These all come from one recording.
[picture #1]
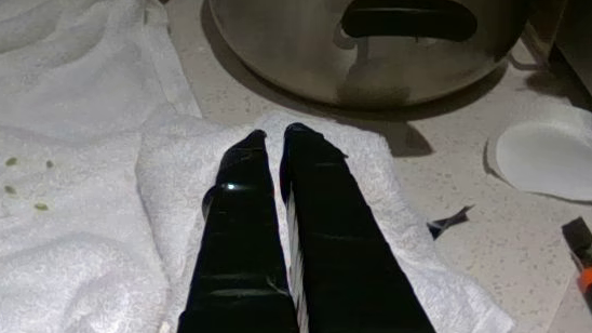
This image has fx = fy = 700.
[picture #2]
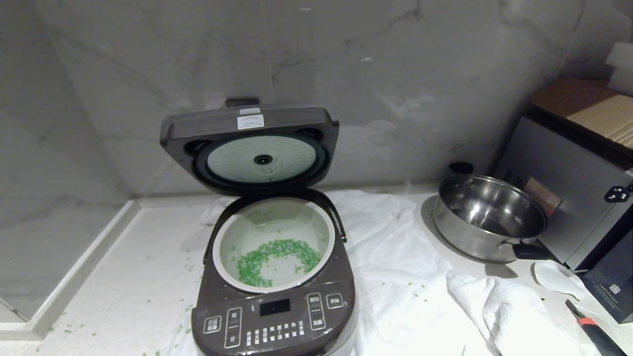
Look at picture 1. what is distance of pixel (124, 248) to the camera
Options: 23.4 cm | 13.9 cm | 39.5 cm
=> 39.5 cm
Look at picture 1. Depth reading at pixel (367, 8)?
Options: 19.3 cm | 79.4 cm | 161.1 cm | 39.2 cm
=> 39.2 cm
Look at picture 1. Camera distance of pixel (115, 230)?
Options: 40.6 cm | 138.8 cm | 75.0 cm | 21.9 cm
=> 40.6 cm
